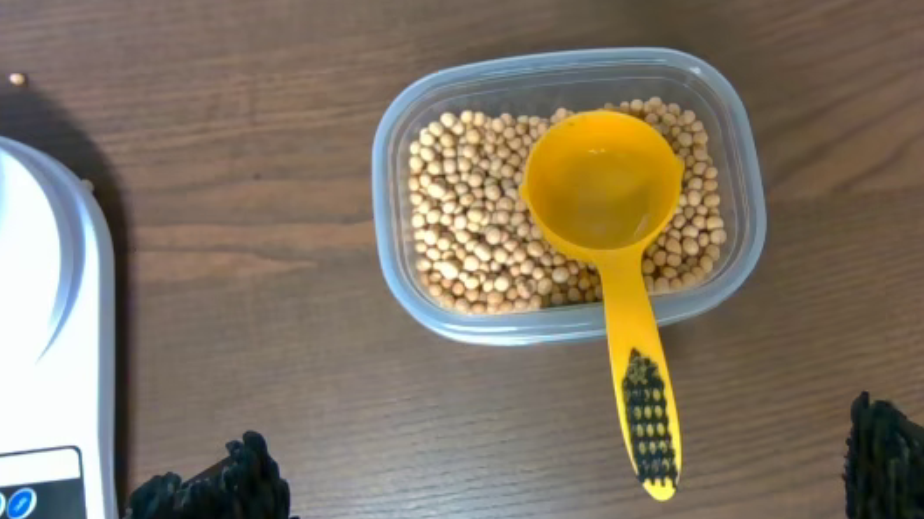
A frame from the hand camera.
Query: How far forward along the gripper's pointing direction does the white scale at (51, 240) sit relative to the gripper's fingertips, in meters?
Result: Roughly 0.172 m.
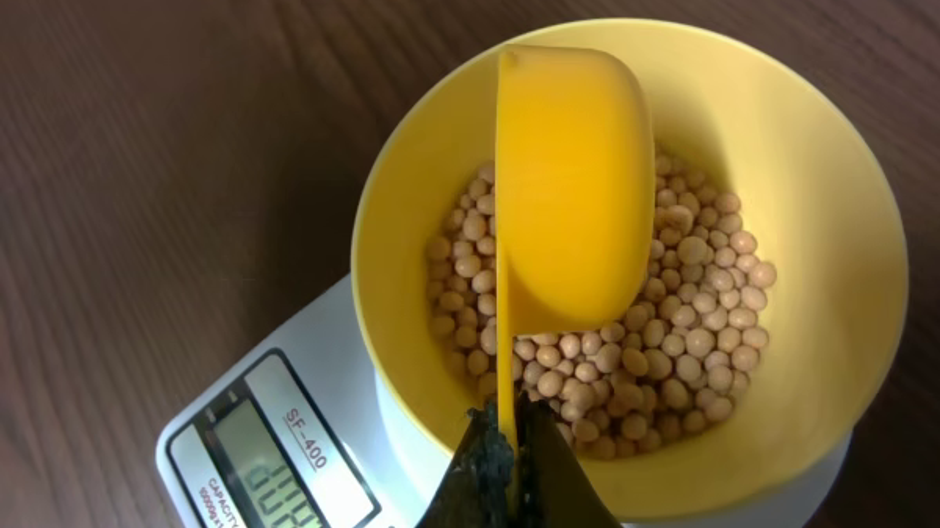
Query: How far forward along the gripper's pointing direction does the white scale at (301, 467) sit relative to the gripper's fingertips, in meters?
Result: Roughly 0.053 m.
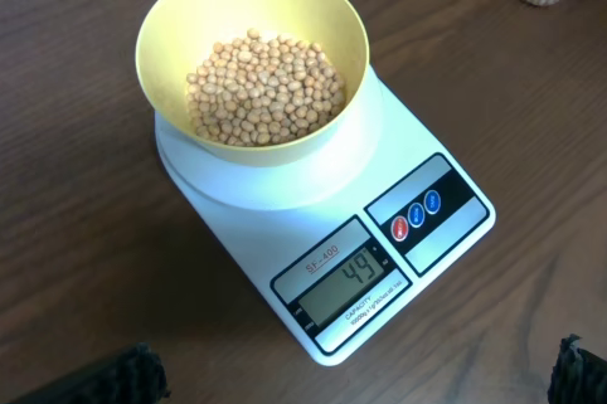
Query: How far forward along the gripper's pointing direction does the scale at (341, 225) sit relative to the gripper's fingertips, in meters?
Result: Roughly 0.155 m.
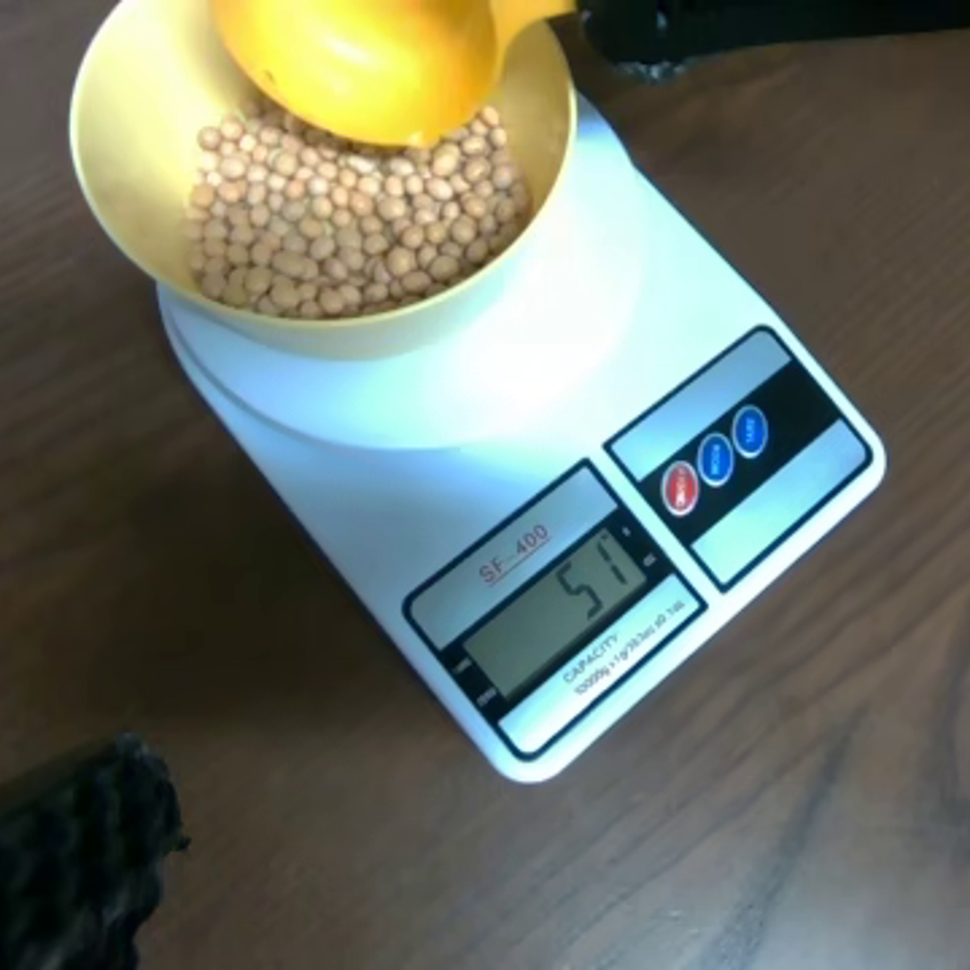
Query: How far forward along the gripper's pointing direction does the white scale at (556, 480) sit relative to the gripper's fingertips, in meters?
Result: Roughly 0.156 m.
